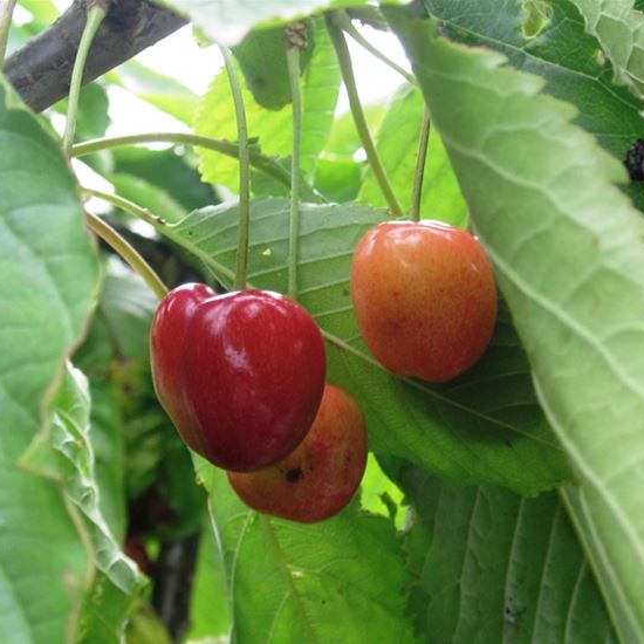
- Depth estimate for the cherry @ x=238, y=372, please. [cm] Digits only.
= 23.4
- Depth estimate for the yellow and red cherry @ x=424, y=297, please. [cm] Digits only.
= 22.8
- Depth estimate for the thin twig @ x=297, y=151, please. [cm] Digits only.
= 25.1
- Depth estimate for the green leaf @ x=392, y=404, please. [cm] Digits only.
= 25.2
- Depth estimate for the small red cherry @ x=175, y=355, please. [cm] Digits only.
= 23.9
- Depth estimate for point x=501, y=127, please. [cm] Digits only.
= 19.9
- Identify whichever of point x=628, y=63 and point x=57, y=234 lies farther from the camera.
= point x=628, y=63
